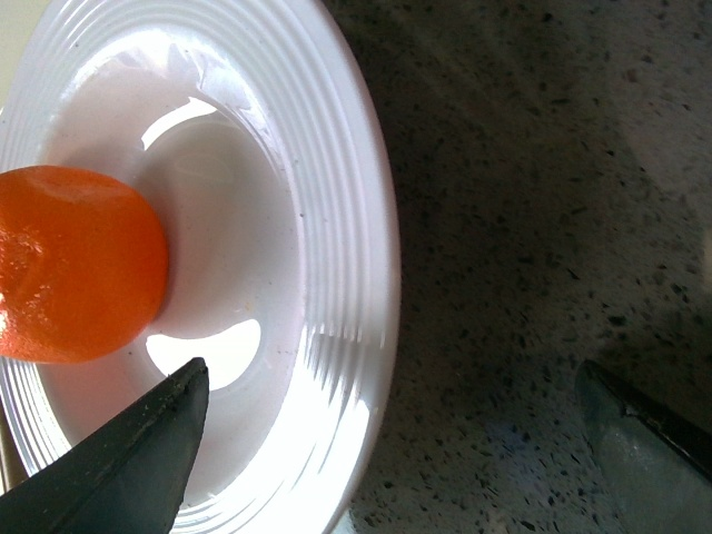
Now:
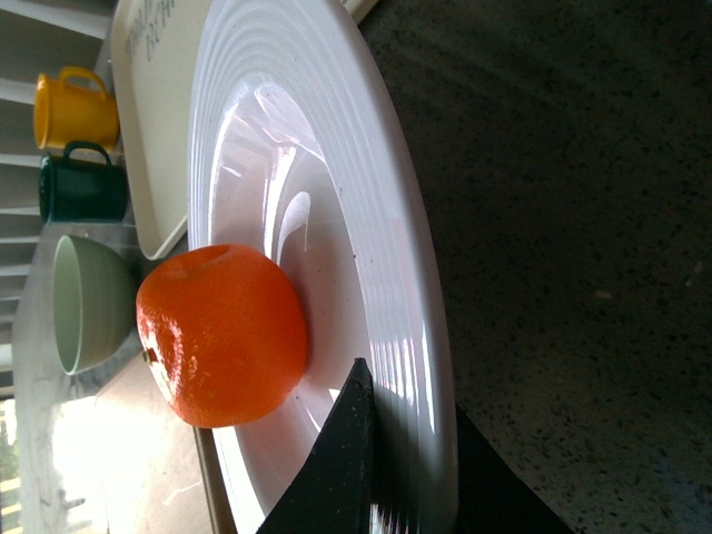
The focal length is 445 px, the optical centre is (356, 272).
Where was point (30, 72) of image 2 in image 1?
out of view
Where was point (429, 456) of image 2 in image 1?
on the gripper
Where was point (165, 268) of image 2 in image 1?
moved
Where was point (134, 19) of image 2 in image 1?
out of view
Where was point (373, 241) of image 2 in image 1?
moved
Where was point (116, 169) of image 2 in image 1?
out of view
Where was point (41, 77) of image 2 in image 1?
out of view
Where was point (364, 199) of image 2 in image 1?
moved
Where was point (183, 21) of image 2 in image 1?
out of view
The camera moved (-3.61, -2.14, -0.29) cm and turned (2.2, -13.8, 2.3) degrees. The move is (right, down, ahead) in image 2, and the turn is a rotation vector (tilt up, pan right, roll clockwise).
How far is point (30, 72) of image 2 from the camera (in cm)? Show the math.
In image 1: out of view, so can't triangulate
Estimated depth ≈ 54.0 cm
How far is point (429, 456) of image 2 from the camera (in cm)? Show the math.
In image 1: it moves with the camera, so can't triangulate
Estimated depth ≈ 6.5 cm
